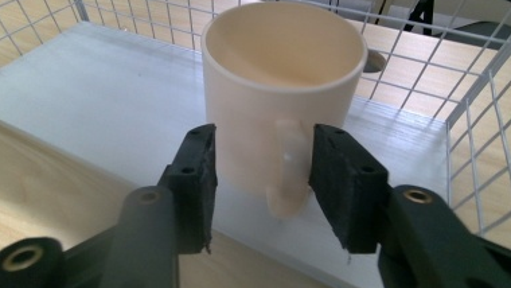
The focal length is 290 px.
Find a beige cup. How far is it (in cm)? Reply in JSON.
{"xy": [285, 53], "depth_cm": 18.6}
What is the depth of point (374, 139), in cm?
22.2
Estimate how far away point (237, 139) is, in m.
0.148
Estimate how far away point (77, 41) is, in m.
0.319
